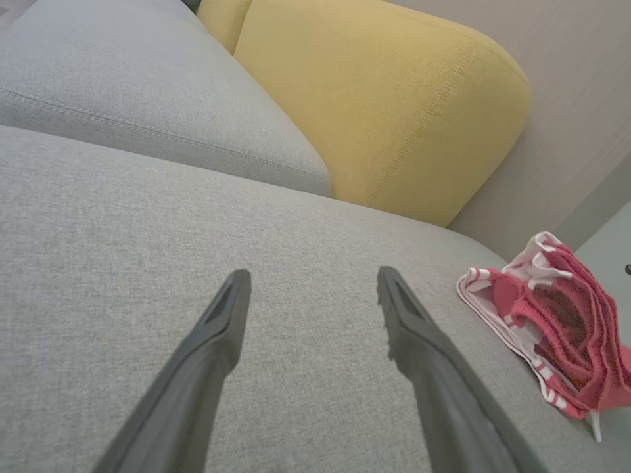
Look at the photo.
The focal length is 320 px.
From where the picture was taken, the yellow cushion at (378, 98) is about 25.1 in away.
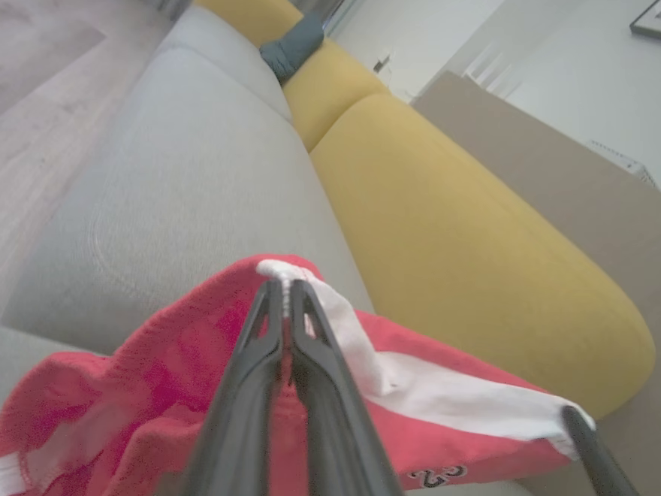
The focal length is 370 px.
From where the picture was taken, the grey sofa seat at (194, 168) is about 22.5 in away.
